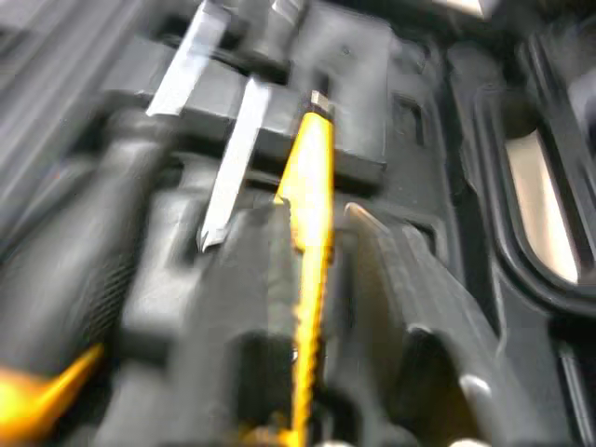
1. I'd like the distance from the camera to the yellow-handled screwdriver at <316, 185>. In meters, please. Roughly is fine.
0.10
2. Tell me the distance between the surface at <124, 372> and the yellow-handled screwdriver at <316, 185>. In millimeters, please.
64
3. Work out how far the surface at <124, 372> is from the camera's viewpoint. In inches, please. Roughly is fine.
3
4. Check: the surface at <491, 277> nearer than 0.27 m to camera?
Yes.
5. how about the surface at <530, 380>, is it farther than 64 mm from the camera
Yes.
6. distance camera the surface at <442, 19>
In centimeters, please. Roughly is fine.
18
